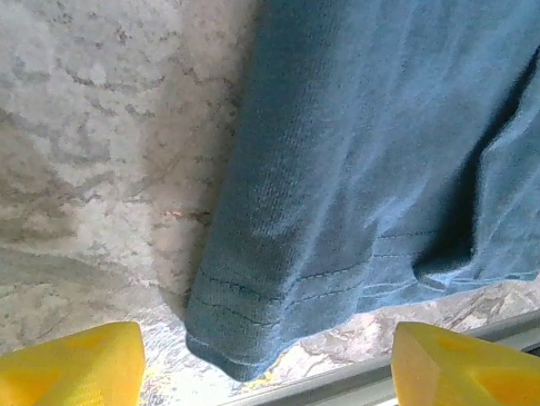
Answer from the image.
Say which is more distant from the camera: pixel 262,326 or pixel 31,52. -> Pixel 262,326.
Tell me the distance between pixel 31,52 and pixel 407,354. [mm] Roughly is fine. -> 85 millimeters.
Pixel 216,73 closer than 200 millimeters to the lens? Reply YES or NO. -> YES.
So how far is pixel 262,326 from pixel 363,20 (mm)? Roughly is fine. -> 71 millimeters.
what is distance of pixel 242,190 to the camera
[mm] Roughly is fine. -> 92 millimeters.
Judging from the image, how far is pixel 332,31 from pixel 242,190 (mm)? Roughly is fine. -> 36 millimeters.
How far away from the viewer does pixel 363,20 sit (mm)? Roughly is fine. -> 80 millimeters.
